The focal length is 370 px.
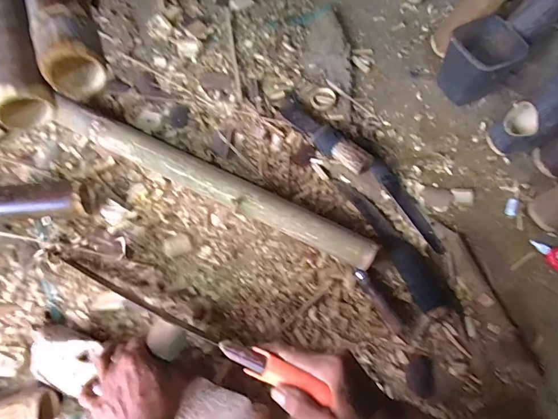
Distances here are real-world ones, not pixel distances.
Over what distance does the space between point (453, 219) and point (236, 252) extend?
39.1 cm

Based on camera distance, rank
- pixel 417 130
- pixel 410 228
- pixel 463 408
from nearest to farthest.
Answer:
pixel 463 408
pixel 410 228
pixel 417 130

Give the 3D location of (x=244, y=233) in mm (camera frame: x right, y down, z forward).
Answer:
(-59, 41, 645)

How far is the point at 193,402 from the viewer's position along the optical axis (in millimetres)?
505

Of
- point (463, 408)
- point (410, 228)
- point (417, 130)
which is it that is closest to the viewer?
point (463, 408)

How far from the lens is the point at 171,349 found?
1.601 feet

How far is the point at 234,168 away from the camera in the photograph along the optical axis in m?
0.694

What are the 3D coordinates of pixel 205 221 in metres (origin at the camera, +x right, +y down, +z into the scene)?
(-0.126, 0.021, 0.654)

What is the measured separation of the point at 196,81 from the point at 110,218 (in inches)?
12.54

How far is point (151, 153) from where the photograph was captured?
2.087 feet

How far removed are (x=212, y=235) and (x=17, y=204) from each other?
29.9 centimetres

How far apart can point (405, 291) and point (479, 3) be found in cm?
54.5

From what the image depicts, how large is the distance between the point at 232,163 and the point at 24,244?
37.0cm

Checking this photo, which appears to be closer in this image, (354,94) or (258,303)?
(258,303)

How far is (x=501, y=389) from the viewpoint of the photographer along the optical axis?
54.5 centimetres

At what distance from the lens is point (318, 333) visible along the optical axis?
582mm

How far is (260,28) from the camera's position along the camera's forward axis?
83.4 cm

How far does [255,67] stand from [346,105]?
0.683 ft

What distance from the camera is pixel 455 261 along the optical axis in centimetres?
62.2

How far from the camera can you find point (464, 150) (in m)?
0.719

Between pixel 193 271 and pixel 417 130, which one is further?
pixel 417 130

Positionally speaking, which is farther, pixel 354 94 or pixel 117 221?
pixel 354 94

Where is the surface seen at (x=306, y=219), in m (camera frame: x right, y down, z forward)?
(0.045, 0.016, 0.597)
